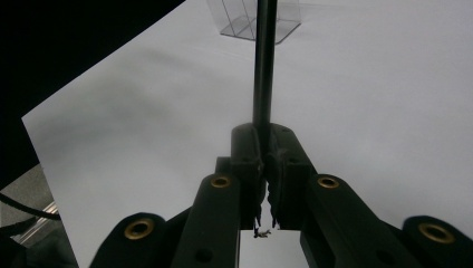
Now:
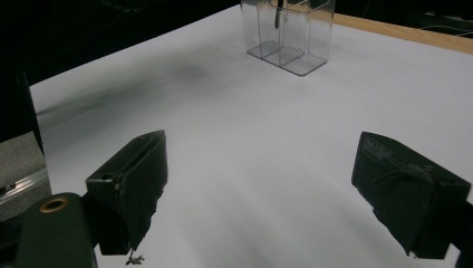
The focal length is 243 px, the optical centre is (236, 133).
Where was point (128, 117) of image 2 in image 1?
[118, 126]
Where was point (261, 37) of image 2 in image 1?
[229, 14]
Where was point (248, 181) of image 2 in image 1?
hidden
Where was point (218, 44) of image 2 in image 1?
[191, 32]
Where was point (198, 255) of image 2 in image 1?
hidden
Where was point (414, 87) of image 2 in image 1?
[393, 28]
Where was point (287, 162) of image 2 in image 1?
hidden
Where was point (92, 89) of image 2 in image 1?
[79, 107]
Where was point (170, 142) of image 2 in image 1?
[161, 140]
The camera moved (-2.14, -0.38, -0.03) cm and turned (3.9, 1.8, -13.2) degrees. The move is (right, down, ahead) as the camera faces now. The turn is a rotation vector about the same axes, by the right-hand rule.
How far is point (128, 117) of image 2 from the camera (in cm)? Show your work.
Same point in image 1: (118, 126)
Lens distortion: small
Corrected for the turn = (118, 126) rotated by (-3.9, -1.8, 13.2) degrees = (112, 114)
Parallax in x = 112 − 128 = -16 px
Pixels from centre = 112 − 236 = -124 px
Depth = (focal length × move right − pixels from centre × move ahead) / parallax = (243 × (-2.14) − (-124) × (-0.03)) / (-16) = (-520.02 − 3.72) / (-16) = -523.74 / (-16) = 32.7 cm
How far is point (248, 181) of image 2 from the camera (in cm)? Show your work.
Same point in image 1: hidden, so can't triangulate
Depth by eye ≈ 22.4 cm
